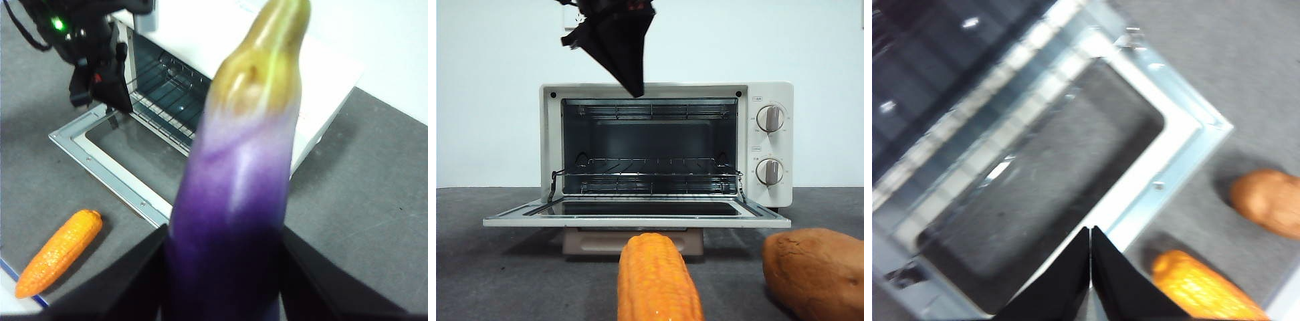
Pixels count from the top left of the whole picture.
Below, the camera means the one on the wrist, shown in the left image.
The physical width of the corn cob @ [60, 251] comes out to 4.5cm.
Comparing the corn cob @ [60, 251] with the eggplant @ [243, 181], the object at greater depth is the corn cob.
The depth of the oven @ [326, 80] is 44.0cm.
